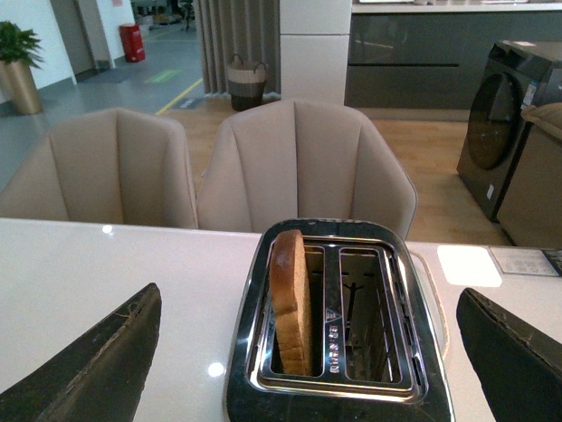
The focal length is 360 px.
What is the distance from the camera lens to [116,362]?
0.247 ft

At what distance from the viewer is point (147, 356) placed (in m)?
0.09

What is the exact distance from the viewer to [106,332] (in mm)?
76

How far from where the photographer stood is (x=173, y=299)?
0.57 meters

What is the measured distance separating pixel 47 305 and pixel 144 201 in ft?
1.09

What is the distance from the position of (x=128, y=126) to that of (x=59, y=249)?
0.32 m

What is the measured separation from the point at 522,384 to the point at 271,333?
21.5 cm

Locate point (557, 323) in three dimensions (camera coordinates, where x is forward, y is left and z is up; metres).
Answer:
(0.523, -0.405, -0.165)

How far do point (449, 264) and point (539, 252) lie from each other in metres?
0.18

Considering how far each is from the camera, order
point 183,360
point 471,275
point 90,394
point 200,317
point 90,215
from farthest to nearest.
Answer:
point 90,215
point 471,275
point 200,317
point 183,360
point 90,394

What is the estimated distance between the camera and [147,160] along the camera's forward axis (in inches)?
32.27

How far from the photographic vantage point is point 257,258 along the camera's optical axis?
0.35 meters

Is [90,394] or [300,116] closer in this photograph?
[90,394]

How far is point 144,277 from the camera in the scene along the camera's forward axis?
0.62 metres

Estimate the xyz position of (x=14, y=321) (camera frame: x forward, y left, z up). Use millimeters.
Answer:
(533, 404, -168)

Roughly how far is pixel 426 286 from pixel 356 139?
1.310 ft

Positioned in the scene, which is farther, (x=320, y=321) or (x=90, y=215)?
(x=90, y=215)

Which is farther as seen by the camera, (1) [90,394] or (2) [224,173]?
(2) [224,173]

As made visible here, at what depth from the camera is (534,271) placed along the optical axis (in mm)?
613

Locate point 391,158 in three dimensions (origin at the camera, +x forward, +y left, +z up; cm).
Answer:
(83.6, -25.5, 12.2)

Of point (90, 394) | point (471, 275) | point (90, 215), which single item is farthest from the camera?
point (90, 215)

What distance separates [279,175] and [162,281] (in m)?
0.38

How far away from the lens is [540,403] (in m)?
0.07
